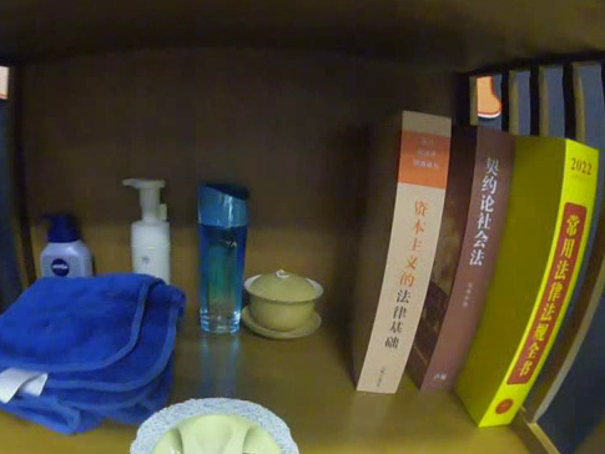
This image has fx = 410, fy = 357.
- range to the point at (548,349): 0.282 m.
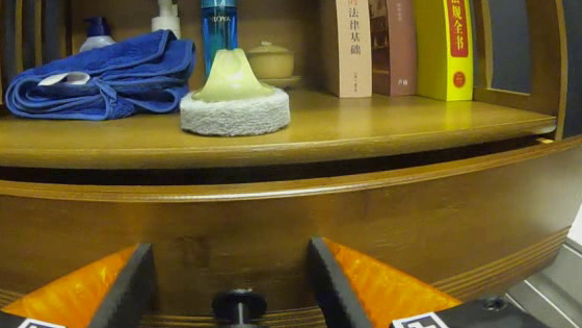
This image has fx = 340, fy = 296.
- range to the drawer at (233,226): 0.150 m.
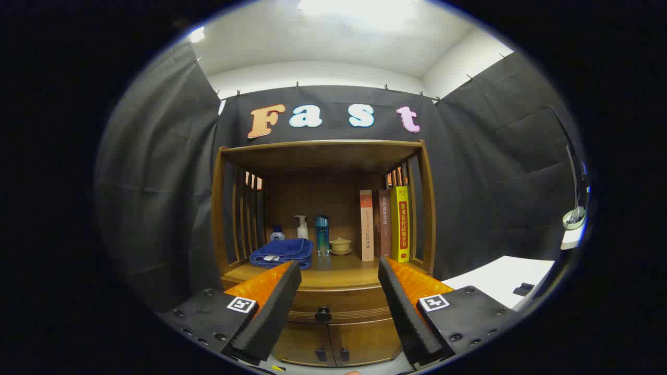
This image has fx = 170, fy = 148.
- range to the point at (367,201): 0.566 m.
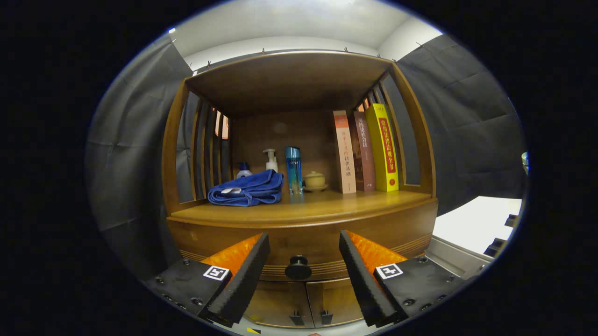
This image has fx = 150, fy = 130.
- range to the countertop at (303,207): 0.301 m.
